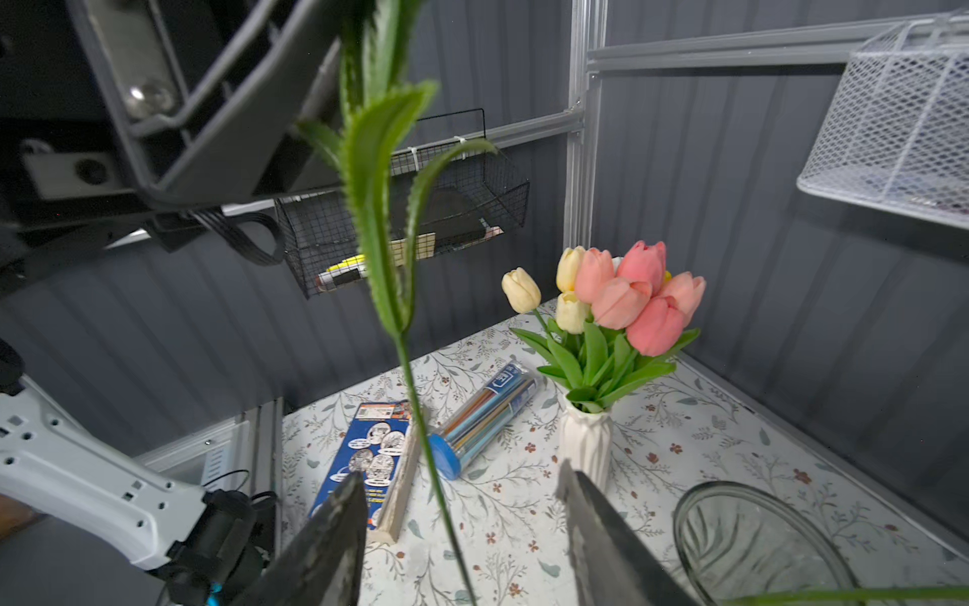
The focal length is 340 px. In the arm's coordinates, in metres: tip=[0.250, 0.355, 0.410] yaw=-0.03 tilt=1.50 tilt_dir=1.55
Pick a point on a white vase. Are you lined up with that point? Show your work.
White vase: at (583, 430)
Spot straight below the gripper: below the image
Error right in the image ≈ 0.097 m
Error up in the image ≈ 0.194 m
Image right, in the arm's axes = (cos(yaw), sin(yaw)) = (cos(-0.03), sin(-0.03)) = (1.000, -0.030)
Image up, in the arm's axes = (-sin(yaw), cos(yaw)) = (0.030, 1.000)
Move = error right × image right + error up × image up = 0.097 × (1.000, -0.030) + 0.194 × (0.030, 1.000) = (0.103, 0.191) m
Goal = tip + move = (0.250, 0.355) + (0.103, 0.191) = (0.353, 0.546) m
Length of the move = √(0.103² + 0.191²) = 0.217 m
Lined up (within 0.02 m)? 0.217 ≥ 0.02, so no
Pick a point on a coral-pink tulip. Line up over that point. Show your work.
Coral-pink tulip: at (621, 301)
Spot straight below the gripper: below the image
Error right in the image ≈ 0.103 m
Error up in the image ≈ 0.156 m
Image right, in the arm's axes = (cos(yaw), sin(yaw)) = (cos(-0.03), sin(-0.03)) = (1.000, -0.030)
Image up, in the arm's axes = (-sin(yaw), cos(yaw)) = (0.030, 1.000)
Move = error right × image right + error up × image up = 0.103 × (1.000, -0.030) + 0.156 × (0.030, 1.000) = (0.108, 0.153) m
Goal = tip + move = (0.250, 0.355) + (0.108, 0.153) = (0.358, 0.508) m
Length of the move = √(0.108² + 0.153²) = 0.187 m
Already lined up (within 0.02 m)? 0.187 ≥ 0.02, so no
